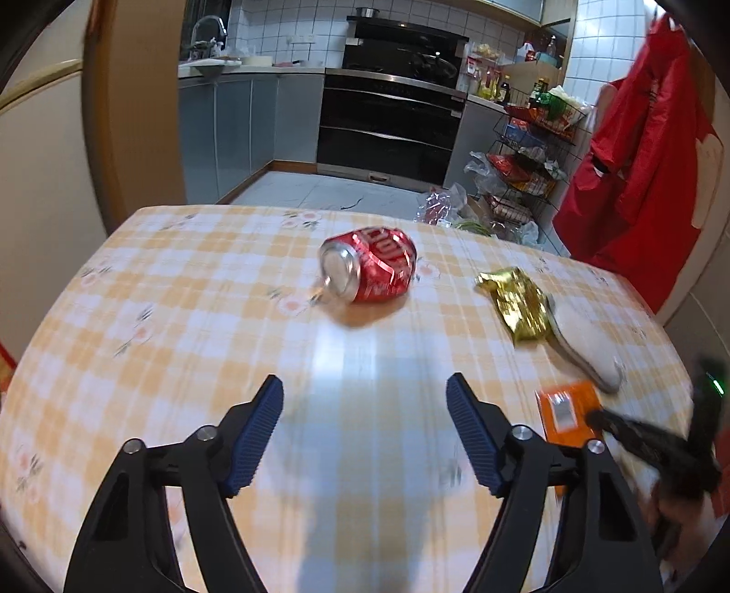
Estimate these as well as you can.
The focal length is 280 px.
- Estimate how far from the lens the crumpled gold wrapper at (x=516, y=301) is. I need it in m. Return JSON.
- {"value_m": 0.312}
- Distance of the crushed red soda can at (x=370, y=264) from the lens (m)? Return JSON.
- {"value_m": 0.274}
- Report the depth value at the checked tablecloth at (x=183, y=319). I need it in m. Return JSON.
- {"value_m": 0.244}
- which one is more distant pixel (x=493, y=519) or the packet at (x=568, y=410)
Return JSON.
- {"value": "packet at (x=568, y=410)"}
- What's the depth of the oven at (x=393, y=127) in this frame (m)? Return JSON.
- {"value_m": 1.568}
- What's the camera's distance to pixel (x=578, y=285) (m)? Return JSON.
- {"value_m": 0.413}
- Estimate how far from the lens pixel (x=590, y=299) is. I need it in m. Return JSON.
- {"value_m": 0.389}
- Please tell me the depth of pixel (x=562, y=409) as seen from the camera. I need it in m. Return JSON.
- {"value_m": 0.216}
